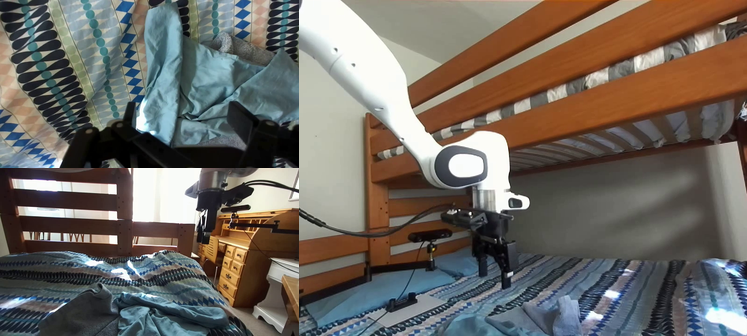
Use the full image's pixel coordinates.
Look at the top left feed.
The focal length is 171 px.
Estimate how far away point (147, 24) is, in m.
0.370
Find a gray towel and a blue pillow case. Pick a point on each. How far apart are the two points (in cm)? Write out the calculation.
Gray towel: at (252, 51), depth ≈ 42.3 cm
Blue pillow case: at (210, 77), depth ≈ 41.7 cm
Offset across the image ≈ 12.3 cm
Depth offset = 42.3 − 41.7 = 0.6 cm
Straight-line distance = √(offset across the image² + depth offset²) = √(12.3² + 0.6²) = 12.3 cm
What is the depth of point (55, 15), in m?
0.364
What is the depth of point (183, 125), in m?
0.449
